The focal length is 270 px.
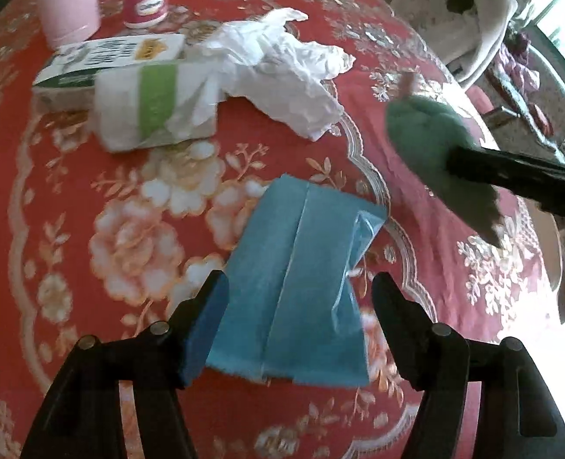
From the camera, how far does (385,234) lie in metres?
0.179

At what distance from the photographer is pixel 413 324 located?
0.252 feet

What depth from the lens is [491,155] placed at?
11.7 centimetres

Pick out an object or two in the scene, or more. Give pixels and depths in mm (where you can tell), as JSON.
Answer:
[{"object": "flat blue paper bag", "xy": [303, 284], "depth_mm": 145}, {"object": "red floral tablecloth", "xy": [85, 232], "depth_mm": 131}, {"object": "green band", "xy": [151, 106]}, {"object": "white-green carton", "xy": [108, 62], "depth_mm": 124}]

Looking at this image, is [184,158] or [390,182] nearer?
[184,158]

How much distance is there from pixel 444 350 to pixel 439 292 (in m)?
0.137

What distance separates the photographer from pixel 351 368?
0.135 metres

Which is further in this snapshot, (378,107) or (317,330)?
(378,107)

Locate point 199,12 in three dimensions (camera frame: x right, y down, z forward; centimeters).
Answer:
(-9.7, -23.5, 21.4)

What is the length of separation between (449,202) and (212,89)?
0.553 ft

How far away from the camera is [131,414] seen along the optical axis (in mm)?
107

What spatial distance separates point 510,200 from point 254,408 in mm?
350

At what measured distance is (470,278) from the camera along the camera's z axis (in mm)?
189

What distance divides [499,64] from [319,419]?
2.772 metres

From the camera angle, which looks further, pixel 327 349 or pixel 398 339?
pixel 327 349

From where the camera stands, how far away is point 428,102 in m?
0.140

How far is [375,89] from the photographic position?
0.755 ft

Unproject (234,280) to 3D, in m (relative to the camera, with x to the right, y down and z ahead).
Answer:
(-0.026, 0.027, 0.142)
